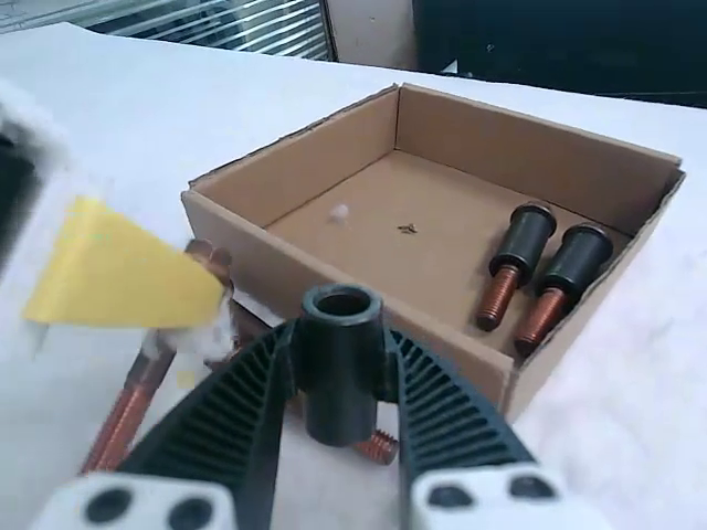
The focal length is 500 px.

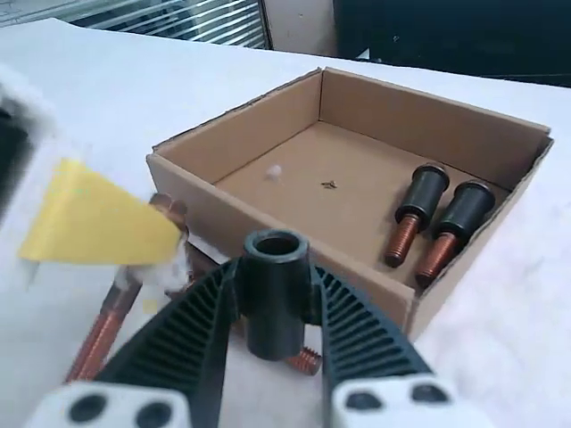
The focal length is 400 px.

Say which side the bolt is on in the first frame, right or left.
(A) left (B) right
(B) right
